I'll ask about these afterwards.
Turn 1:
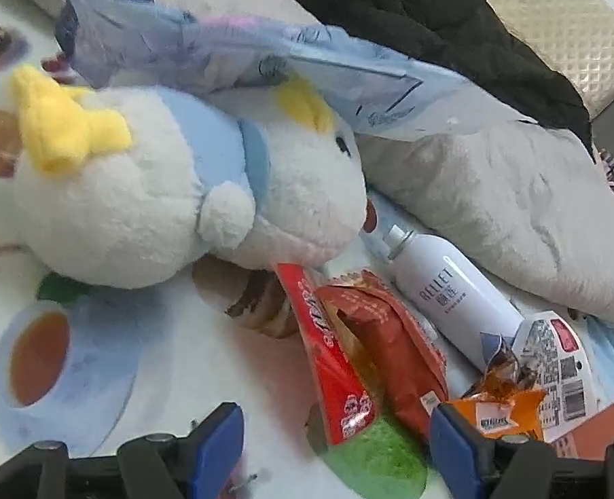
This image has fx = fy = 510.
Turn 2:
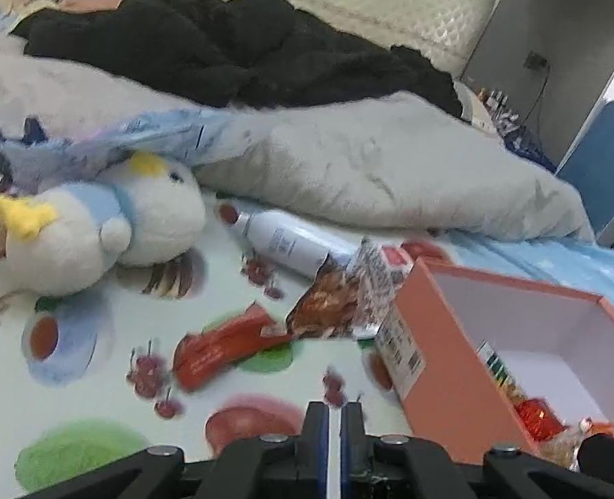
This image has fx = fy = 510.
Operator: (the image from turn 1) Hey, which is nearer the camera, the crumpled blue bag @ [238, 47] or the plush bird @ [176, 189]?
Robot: plush bird
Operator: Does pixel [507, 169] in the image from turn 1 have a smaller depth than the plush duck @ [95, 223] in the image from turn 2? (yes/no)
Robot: No
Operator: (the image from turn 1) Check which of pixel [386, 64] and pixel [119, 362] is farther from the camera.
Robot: pixel [386, 64]
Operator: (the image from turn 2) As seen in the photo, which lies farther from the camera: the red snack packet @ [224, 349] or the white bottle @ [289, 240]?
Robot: white bottle
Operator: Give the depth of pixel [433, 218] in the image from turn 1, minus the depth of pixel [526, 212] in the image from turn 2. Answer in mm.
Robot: -441
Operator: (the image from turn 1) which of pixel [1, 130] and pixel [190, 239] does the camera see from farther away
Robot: pixel [1, 130]
